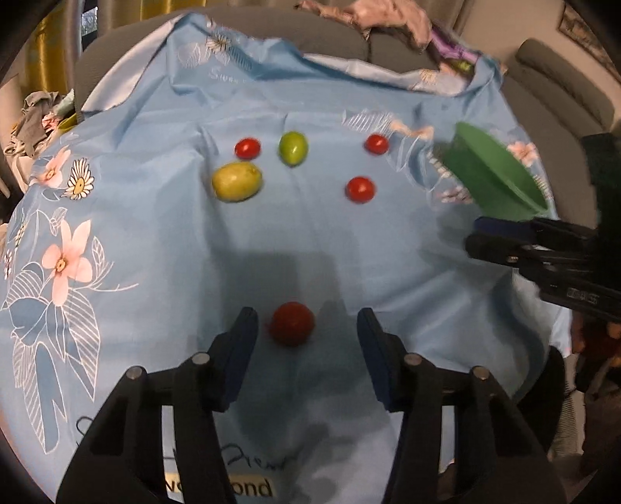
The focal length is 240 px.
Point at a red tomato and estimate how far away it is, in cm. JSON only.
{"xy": [292, 326], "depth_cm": 13.5}
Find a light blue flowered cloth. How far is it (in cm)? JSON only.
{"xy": [128, 266], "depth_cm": 14.9}
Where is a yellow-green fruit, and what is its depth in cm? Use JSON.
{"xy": [238, 181], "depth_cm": 18.8}
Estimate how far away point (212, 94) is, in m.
0.311
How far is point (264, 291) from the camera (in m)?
0.164
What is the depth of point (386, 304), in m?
0.171
